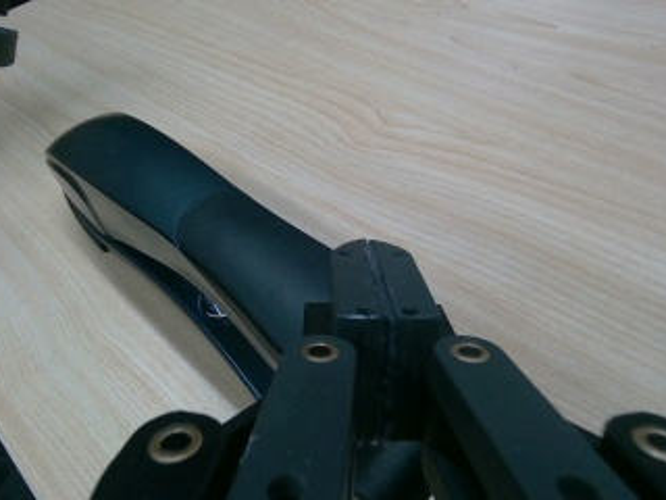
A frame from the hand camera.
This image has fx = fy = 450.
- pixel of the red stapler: Not visible.
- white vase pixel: Not found.
